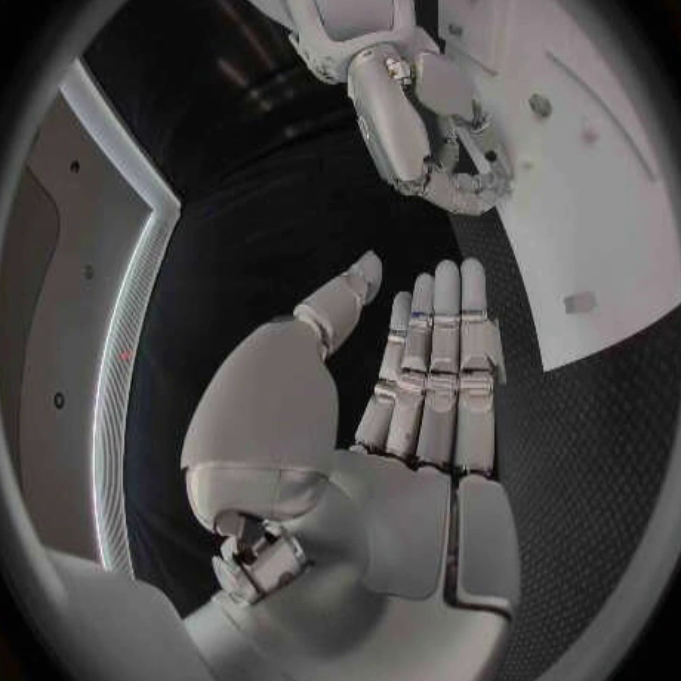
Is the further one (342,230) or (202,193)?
(202,193)

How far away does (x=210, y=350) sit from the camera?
77.6 centimetres

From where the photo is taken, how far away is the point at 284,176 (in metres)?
0.99

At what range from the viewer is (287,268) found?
2.585 feet

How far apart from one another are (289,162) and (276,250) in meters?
0.60

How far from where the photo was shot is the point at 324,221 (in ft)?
2.65

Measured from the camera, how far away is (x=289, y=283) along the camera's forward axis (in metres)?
0.77

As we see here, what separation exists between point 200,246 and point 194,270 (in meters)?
0.15

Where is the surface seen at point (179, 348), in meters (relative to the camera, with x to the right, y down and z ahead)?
(-0.812, 0.035, 0.830)

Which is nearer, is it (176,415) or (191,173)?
(176,415)

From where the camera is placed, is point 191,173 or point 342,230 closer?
point 342,230

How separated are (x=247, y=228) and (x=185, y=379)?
26.82 inches

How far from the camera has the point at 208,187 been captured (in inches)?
48.58

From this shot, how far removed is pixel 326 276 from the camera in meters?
0.72

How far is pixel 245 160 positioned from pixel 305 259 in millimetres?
991

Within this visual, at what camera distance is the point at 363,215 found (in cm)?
76.5

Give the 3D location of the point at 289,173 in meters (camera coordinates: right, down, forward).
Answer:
(-0.297, -0.769, 0.991)

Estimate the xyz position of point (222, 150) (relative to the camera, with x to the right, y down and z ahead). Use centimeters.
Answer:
(-80.5, -103.3, 99.7)

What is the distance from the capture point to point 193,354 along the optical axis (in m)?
0.80

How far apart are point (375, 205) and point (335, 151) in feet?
1.56

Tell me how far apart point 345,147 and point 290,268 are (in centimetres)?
69.8
